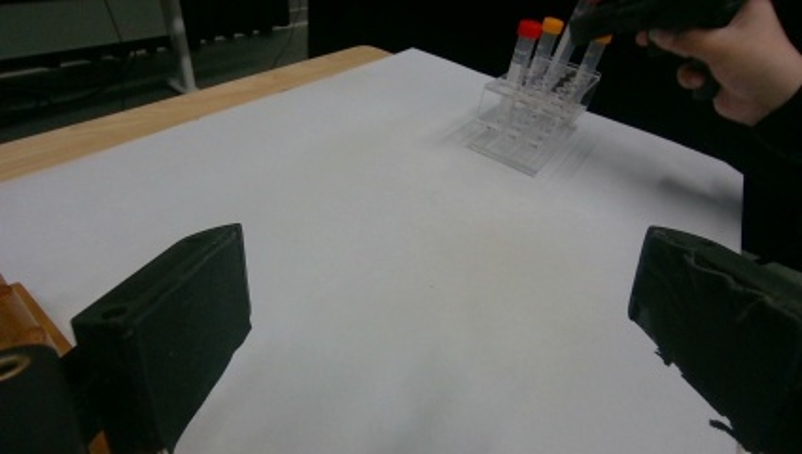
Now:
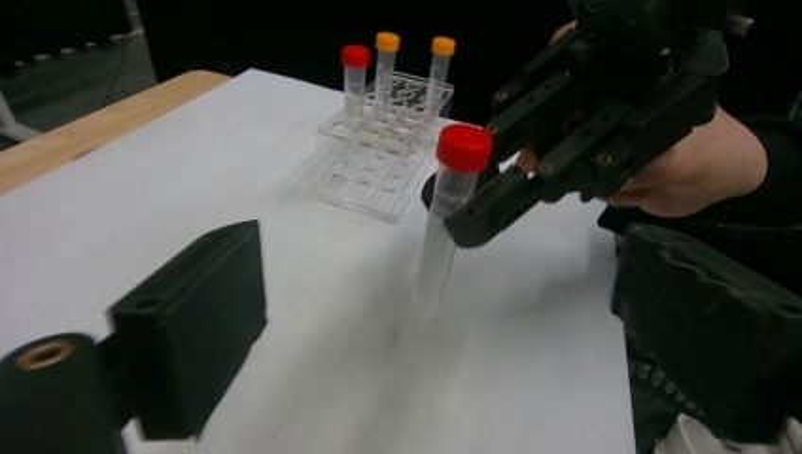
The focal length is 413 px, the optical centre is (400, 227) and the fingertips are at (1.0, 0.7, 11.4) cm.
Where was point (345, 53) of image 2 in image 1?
[522, 25]
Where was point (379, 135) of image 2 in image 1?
[536, 97]
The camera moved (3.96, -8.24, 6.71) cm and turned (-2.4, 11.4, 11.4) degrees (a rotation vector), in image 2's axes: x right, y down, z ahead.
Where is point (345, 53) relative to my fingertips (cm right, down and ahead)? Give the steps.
In image 1: (522, 25)
Lens distortion: small
Corrected for the turn = (522, 25) rotated by (2.4, -11.4, -11.4) degrees = (396, -3)
Shift in y = -3 − 53 = -56 px
Pixels from centre = -3 − 227 = -230 px
Depth = (focal length × move down − pixels from centre × move ahead) ÷ shift = (413 × (-8.24) − (-230) × 6.71) ÷ (-56) = (-3403.12 − (-1543.3)) ÷ (-56) = -1859.82 ÷ (-56) = 33.2 cm
Right of the camera = (x − centre x) × depth ÷ focal length = (345 − 400) × 33.2 ÷ 413 = -4.4 cm
Down from the camera = (y − centre y) × depth ÷ focal length = (53 − 227) × 33.2 ÷ 413 = -14.0 cm
Offset = (right, down, depth) − fingertips = (-4.4, -14.0, 33.2) − (1.0, 0.7, 11.4) = (-5.4, -14.7, 21.8) cm
If I closed now, would that point be between the fingertips? no
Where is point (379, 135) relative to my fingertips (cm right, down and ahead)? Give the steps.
In image 1: (536, 97)
Lens distortion: small
Corrected for the turn = (536, 97) rotated by (2.4, -11.4, -11.4) degrees = (422, 67)
Shift in y = 67 − 135 = -68 px
Pixels from centre = 67 − 227 = -160 px
Depth = (focal length × move down − pixels from centre × move ahead) ÷ shift = (413 × (-8.24) − (-160) × 6.71) ÷ (-68) = (-3403.12 − (-1073.6)) ÷ (-68) = -2329.52 ÷ (-68) = 34.3 cm
Right of the camera = (x − centre x) × depth ÷ focal length = (379 − 400) × 34.3 ÷ 413 = -1.7 cm
Down from the camera = (y − centre y) × depth ÷ focal length = (135 − 227) × 34.3 ÷ 413 = -7.6 cm
Offset = (right, down, depth) − fingertips = (-1.7, -7.6, 34.3) − (1.0, 0.7, 11.4) = (-2.7, -8.3, 22.9) cm
If I closed now, would that point be between the fingertips? no
